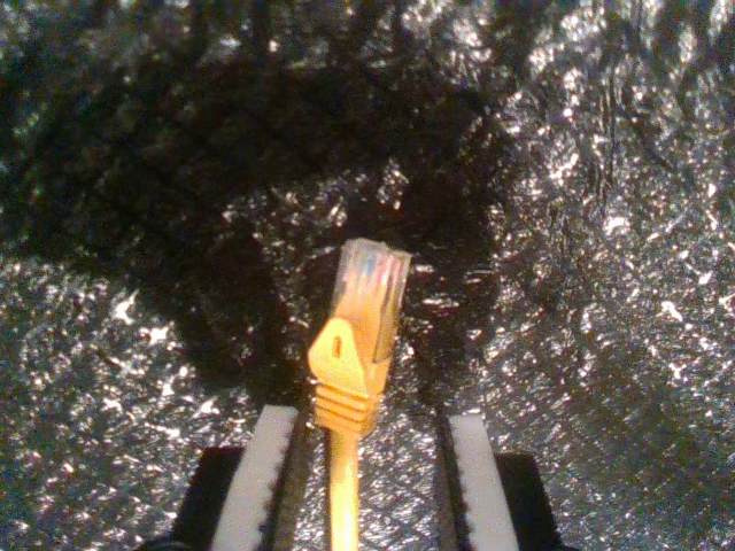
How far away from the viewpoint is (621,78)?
134 millimetres

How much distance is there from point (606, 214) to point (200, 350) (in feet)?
0.292

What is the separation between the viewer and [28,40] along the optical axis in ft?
0.361

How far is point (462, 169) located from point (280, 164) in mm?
35

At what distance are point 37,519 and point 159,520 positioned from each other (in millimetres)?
26

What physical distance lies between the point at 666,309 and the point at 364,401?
0.078m

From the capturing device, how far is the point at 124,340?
13.8cm

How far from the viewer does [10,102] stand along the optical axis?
0.114m

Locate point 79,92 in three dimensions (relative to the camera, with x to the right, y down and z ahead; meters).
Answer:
(-0.048, -0.030, 0.115)

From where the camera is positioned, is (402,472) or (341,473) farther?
(402,472)

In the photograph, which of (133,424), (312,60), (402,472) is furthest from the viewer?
(402,472)

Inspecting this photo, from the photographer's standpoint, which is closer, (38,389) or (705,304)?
(38,389)

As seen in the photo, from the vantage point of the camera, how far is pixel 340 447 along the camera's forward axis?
0.139 metres

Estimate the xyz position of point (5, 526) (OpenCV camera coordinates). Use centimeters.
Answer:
(-8.1, 5.5, 15.3)

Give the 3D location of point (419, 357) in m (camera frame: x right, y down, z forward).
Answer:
(0.010, 0.019, 0.156)

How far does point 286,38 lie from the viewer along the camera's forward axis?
11.9cm

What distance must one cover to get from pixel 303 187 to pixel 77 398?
63mm

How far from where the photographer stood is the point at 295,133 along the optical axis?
0.127 metres

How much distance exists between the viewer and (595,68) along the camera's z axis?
0.435ft

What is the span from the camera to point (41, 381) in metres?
0.138

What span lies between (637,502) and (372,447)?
3.20 inches

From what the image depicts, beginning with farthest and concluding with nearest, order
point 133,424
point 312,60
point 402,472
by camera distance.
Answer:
point 402,472
point 133,424
point 312,60
